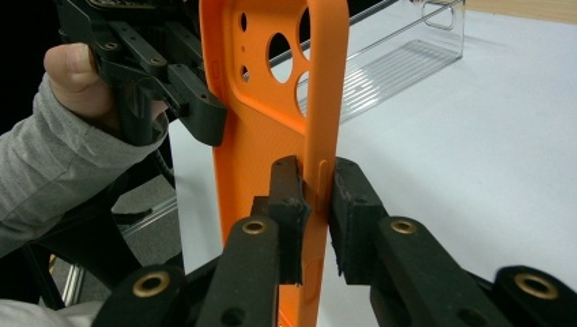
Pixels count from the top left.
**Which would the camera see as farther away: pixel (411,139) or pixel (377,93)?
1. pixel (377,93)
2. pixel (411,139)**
1

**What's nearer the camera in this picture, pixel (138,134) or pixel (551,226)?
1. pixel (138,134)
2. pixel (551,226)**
2

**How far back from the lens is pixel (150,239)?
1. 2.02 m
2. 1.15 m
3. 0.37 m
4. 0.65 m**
2

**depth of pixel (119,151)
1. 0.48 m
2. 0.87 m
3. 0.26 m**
3

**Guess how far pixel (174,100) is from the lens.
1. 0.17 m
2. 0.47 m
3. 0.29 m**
1

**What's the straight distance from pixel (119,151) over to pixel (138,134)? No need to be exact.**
0.03 m

